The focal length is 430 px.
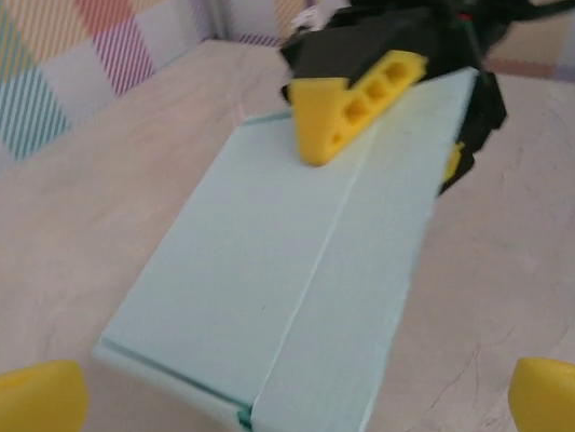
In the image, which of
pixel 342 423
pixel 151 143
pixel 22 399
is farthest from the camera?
pixel 151 143

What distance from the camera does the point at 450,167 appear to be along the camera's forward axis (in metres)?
0.217

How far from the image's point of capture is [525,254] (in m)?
0.320

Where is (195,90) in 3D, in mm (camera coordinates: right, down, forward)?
(-132, -181, 615)

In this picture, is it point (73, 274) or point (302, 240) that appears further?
point (73, 274)

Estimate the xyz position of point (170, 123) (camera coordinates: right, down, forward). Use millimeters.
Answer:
(-151, -120, 555)

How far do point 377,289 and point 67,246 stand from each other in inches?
14.29

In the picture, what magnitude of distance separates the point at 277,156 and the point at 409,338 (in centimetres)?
16.2

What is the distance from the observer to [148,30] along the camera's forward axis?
0.669 metres

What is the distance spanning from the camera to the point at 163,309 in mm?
174

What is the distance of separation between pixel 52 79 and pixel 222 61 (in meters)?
0.248

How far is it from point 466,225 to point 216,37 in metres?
0.622

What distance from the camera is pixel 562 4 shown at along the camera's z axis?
0.669ft

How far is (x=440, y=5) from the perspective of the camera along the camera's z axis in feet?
0.606

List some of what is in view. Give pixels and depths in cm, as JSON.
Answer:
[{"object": "box", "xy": [300, 275], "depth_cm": 15.2}]

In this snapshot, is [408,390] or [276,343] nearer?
[276,343]

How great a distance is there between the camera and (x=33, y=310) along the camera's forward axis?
354 mm

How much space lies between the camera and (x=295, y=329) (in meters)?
0.139
